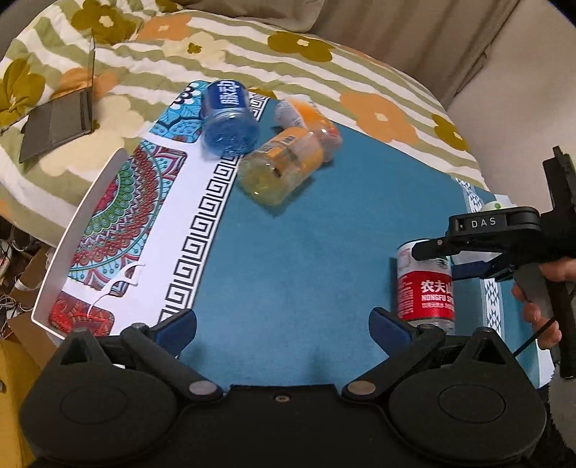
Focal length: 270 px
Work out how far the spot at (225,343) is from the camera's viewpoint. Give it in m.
0.222
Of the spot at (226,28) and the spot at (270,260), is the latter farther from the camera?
No
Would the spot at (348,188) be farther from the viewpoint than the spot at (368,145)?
No
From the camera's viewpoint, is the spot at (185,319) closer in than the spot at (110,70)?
Yes
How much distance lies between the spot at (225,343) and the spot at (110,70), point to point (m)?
0.912
